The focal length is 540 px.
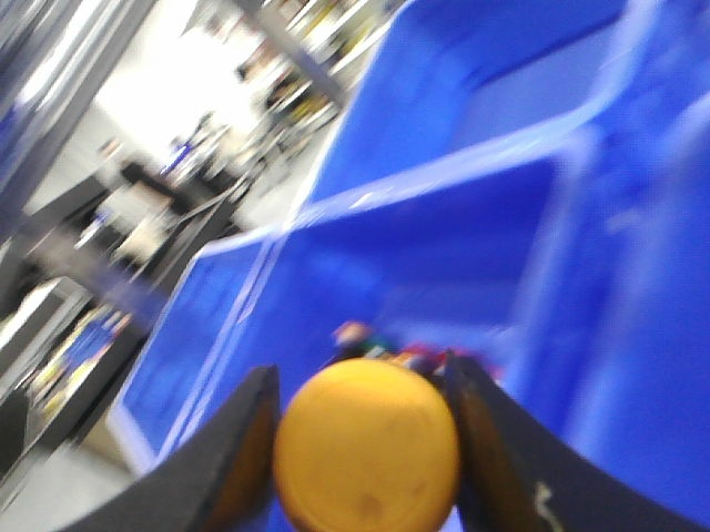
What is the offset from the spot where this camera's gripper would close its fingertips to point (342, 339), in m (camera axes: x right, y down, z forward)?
(-0.014, 0.066, 0.504)

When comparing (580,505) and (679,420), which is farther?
(679,420)

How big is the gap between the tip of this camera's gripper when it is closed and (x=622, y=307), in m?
0.165

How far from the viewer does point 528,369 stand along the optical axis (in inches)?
10.33

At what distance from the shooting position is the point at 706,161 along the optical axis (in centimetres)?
24.5

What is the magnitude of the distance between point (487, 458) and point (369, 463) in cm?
2.1

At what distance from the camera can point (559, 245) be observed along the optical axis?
0.284 m

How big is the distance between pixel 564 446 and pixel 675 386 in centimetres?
18.2

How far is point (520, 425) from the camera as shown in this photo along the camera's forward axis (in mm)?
86

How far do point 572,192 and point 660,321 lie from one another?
9.3 cm

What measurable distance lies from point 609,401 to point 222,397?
0.466 m

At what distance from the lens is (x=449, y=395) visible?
0.349ft

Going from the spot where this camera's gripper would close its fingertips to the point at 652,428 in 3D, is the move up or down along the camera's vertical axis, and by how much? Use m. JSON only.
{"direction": "down", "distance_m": 0.038}

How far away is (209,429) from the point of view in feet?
0.284

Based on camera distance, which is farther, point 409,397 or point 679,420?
point 679,420

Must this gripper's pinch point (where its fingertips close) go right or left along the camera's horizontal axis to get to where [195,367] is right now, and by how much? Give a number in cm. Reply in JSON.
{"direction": "left", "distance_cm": 30.1}

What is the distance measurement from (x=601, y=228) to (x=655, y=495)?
0.453ft

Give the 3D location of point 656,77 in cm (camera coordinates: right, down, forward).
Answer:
(18.0, -10.4, 32.6)

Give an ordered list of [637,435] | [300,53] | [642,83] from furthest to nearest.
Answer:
[300,53], [642,83], [637,435]

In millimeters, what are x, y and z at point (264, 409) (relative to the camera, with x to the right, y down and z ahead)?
(-15, 27, 96)

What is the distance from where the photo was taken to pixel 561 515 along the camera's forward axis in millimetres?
63

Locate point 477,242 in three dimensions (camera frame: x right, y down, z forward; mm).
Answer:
(111, -10, 479)

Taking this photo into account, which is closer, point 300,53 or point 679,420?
point 679,420

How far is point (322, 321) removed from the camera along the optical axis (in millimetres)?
667

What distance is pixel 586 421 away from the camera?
0.224 metres

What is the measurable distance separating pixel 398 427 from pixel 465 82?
0.775 m

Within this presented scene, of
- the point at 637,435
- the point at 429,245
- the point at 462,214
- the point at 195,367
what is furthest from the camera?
the point at 195,367
